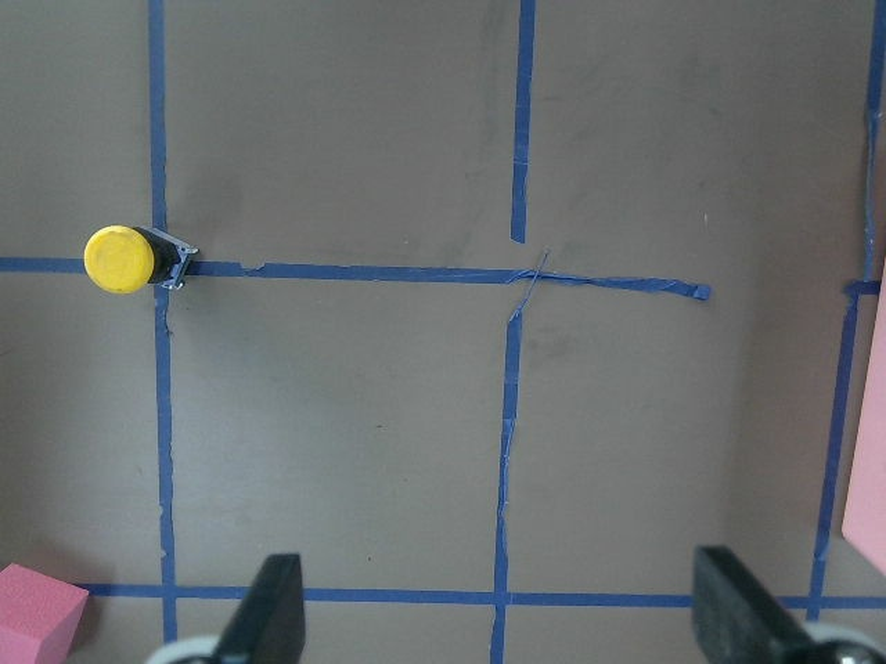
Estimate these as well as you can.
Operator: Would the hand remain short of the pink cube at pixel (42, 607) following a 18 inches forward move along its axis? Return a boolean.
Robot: false
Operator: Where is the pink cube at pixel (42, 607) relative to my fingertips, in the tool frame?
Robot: Shift 289 millimetres to the left, 157 millimetres down and 257 millimetres forward.
